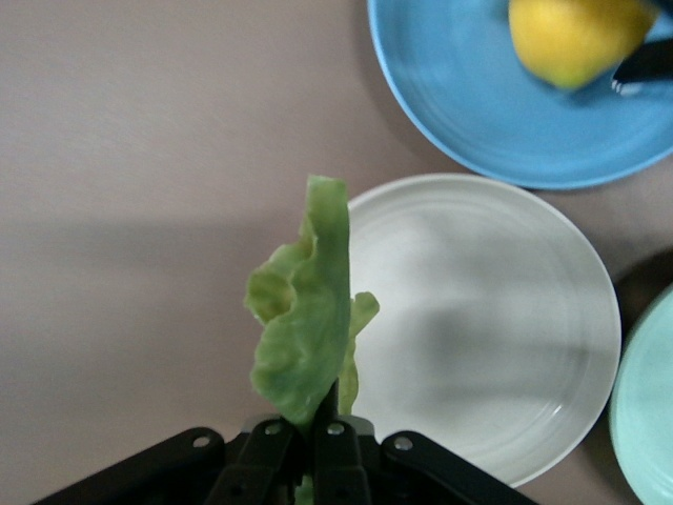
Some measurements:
[request] Is the spot at 151,216 more distant from the camera than 0.2 meters?
[reply] yes
[request] Estimate the camera's range to the lettuce seen at 306,317. I need it in metres.
[reply] 0.129 meters
[request] How much farther into the scene does the beige plate seen at 494,327 lie than the spot at 310,461? I need it in metres.
[reply] 0.125 meters
[request] Identify whichever of the spot at 61,129 and the spot at 328,435 lies farther from the camera.
[reply] the spot at 61,129
[request] Determine whether the spot at 580,243 is located at a distance greater than 0.49 meters from the camera.
[reply] no
[request] Estimate depth: the spot at 58,139. I need it in metres.
[reply] 0.257 meters
[request] how far away is the spot at 514,334 from the camera in this shot
I need it in metres.
[reply] 0.246 meters
[request] Using depth, how far is the lettuce seen at 306,317 from the beige plate seen at 494,327? I need it in metres.
[reply] 0.159 meters
